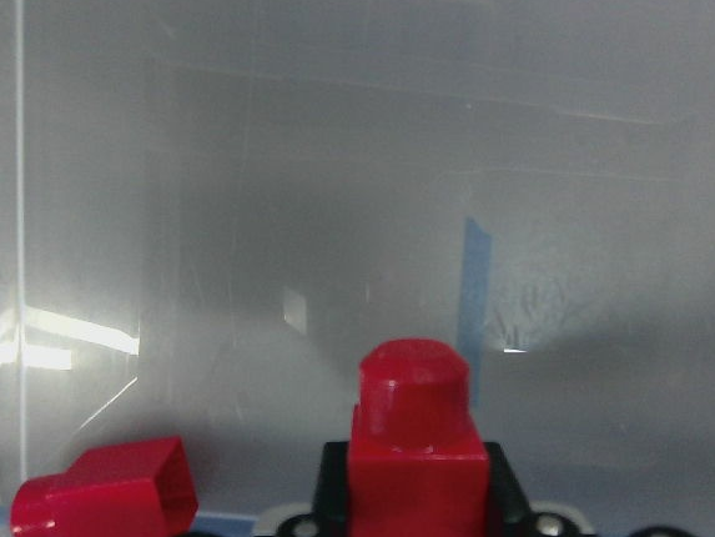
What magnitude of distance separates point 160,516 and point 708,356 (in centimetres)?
20.3

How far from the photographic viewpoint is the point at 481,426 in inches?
8.65

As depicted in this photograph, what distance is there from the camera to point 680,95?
0.197 metres

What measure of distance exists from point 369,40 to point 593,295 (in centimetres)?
12.1

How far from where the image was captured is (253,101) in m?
0.201

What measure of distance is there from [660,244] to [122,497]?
0.205m

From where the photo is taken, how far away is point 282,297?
213 mm

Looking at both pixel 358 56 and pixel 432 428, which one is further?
pixel 358 56

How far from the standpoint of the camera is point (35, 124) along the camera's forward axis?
0.672ft

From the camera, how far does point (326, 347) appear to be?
216 mm

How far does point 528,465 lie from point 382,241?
0.104m

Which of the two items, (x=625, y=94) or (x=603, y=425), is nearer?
(x=625, y=94)

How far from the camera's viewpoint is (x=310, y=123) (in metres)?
0.202

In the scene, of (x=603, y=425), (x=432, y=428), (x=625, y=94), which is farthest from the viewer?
(x=603, y=425)

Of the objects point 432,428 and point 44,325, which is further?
point 44,325

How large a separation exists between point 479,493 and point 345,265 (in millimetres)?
99

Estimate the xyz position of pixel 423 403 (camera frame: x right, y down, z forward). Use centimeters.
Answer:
(1.6, 3.2, 13.6)

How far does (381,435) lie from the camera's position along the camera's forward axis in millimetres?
140

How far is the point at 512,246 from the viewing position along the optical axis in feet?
0.681

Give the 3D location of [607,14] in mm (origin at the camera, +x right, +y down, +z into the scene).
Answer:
(85, -87, 193)

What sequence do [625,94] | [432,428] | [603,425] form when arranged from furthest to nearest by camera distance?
[603,425], [625,94], [432,428]

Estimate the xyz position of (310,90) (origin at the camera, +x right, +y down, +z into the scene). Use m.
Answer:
(-0.016, -0.062, 0.200)

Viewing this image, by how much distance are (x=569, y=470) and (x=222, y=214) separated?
0.535 feet
